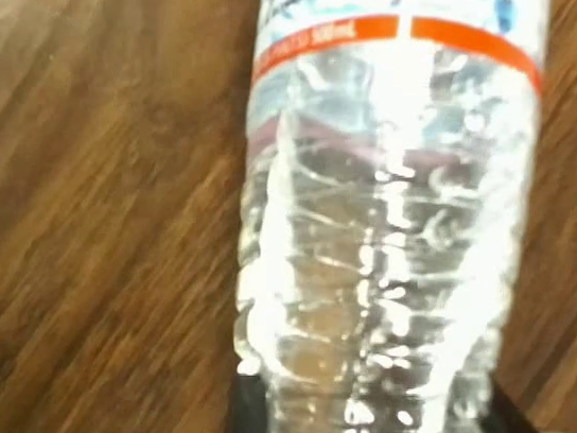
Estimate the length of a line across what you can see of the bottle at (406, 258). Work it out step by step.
Actual size ≈ 5.7 cm
Endpoints: (239, 244), (515, 268)
Size in pixels = √((515 - 239)² + (268 - 244)²) = 277 px
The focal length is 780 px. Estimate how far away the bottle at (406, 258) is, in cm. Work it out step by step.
Depth = focal length · actual size / size in pixels = 780 · 5.7 / 277 = 16.1 cm
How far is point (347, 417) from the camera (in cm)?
15.3
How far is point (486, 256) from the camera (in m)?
0.15
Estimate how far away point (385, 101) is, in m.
0.15
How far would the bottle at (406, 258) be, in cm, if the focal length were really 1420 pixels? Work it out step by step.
Depth = focal length · actual size / size in pixels = 1420 · 5.7 / 277 = 29.2 cm
